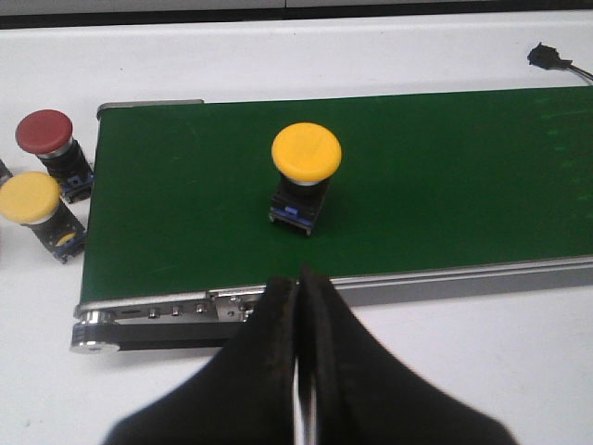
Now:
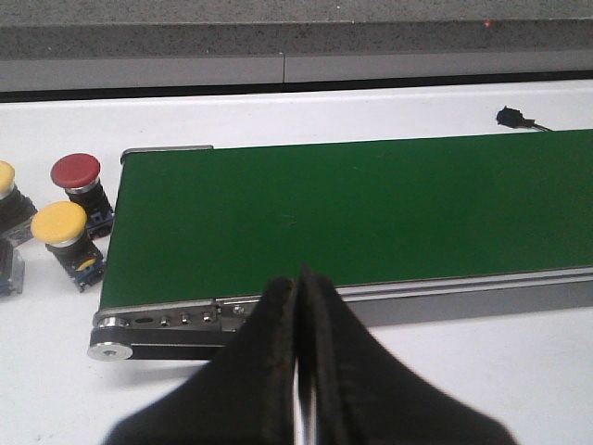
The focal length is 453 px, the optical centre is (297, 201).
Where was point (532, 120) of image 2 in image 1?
[569, 61]
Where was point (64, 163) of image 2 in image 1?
[30, 124]
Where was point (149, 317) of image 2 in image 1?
[136, 309]
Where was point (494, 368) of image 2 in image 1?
[504, 351]
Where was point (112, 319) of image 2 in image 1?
[95, 314]
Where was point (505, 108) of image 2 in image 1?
[539, 45]
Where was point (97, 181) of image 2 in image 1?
[71, 142]
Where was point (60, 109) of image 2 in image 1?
[27, 40]
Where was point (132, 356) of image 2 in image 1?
[121, 349]
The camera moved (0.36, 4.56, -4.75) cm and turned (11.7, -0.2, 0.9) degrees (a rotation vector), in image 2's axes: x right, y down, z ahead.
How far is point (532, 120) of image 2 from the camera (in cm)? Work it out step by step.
Same point in image 1: (569, 61)
Lens distortion: small
Corrected for the turn = (569, 61) rotated by (-11.7, 0.2, -0.9) degrees = (558, 153)
Disparity in y = 153 − 120 = 33 px
Pixels from centre = 153 − 201 = -48 px
Depth = (focal length × move down − pixels from centre × move ahead) ÷ disparity = (453 × 4.56 − (-48) × (-4.75)) ÷ 33 = (2065.68 − 228) ÷ 33 = 1837.68 ÷ 33 = 55.7 cm
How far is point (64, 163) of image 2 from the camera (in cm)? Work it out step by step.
Same point in image 1: (30, 124)
Lens distortion: small
Corrected for the turn = (30, 124) rotated by (-11.7, 0.2, -0.9) degrees = (35, 221)
Disparity in y = 221 − 163 = 58 px
Pixels from centre = 221 − 201 = 20 px
Depth = (focal length × move down − pixels from centre × move ahead) ÷ disparity = (453 × 4.56 − 20 × (-4.75)) ÷ 58 = (2065.68 − (-95)) ÷ 58 = 2160.68 ÷ 58 = 37.3 cm
